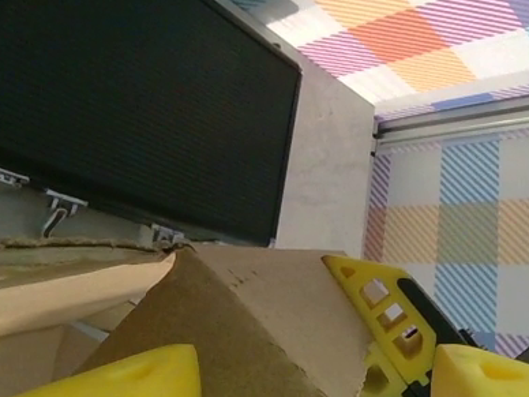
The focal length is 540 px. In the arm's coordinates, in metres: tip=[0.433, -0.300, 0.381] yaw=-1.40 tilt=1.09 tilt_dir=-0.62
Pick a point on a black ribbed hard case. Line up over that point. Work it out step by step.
Black ribbed hard case: at (102, 87)
Spot straight below the gripper: (317, 373)
Offset right in the image ≈ 0.125 m (measured parallel to the ground, though from here the point appears left of the landing spot)
Offset up in the image ≈ 0.157 m
Image right, in the arm's axes = (cos(yaw), sin(yaw)) = (cos(-1.40), sin(-1.40)) = (0.170, -0.985)
Image up, in the arm's axes = (-sin(yaw), cos(yaw)) = (0.985, 0.170)
Move = offset right × image right + offset up × image up = 0.125 × (0.170, -0.985) + 0.157 × (0.985, 0.170) = (0.176, -0.096) m
New position = tip + move = (0.433, -0.300) + (0.176, -0.096) = (0.609, -0.396) m
Length of the move = √(0.176² + (-0.096)²) = 0.200 m
Lined up before the move (within 0.02 m)? 0.200 ≥ 0.02, so no
